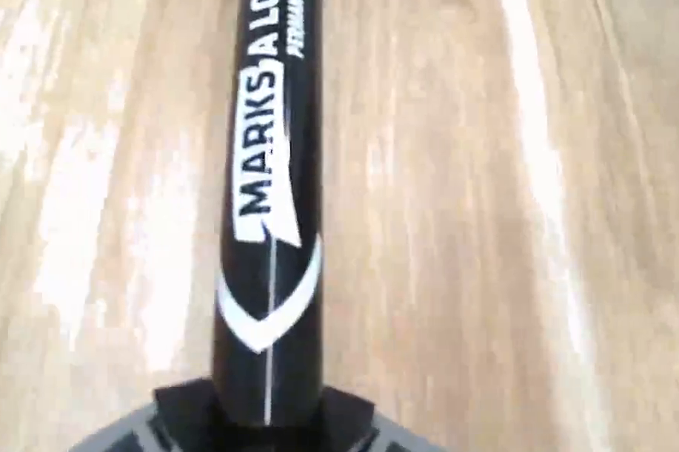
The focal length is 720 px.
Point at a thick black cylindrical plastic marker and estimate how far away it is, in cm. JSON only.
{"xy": [269, 366], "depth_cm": 11.3}
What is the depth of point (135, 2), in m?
0.17
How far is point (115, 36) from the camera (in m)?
0.16
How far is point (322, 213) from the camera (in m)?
0.13
